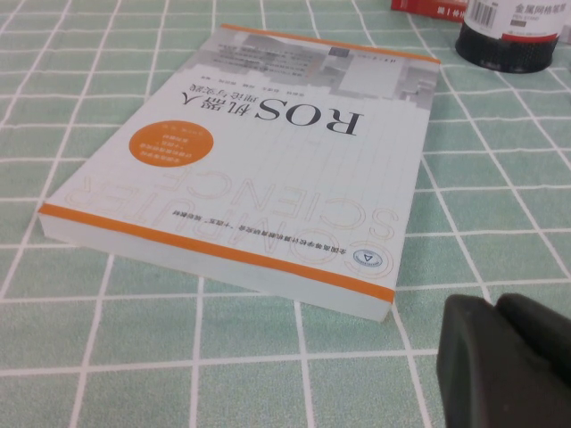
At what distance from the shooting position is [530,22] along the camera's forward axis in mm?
435

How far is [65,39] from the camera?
0.493 meters

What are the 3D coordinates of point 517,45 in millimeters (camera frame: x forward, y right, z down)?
(448, 195, -145)

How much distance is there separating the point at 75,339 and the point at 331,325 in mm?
120

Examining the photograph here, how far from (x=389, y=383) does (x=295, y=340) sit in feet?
0.151

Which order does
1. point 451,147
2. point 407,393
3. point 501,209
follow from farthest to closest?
1. point 451,147
2. point 501,209
3. point 407,393

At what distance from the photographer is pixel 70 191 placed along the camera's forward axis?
0.302 m

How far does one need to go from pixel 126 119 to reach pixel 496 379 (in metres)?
0.362

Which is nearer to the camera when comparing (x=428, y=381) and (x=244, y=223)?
(x=428, y=381)

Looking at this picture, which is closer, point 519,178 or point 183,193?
point 183,193

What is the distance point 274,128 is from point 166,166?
7.8cm

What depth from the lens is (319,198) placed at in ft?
0.997

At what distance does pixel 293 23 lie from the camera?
1.747ft

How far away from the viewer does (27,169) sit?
0.347 m

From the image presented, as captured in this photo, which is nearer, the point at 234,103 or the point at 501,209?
the point at 501,209

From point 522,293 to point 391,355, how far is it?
3.26 inches

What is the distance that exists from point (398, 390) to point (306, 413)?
0.137 ft

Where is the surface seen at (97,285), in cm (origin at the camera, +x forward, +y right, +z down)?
(27.5, -9.2, 3.3)

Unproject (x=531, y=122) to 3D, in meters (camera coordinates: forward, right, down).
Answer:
(0.404, 0.187, -0.073)

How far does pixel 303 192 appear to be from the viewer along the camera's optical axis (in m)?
0.308

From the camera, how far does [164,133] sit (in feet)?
1.146

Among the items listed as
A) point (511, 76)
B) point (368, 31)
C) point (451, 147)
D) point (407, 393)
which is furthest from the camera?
point (368, 31)

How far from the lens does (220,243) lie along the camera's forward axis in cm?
27.4
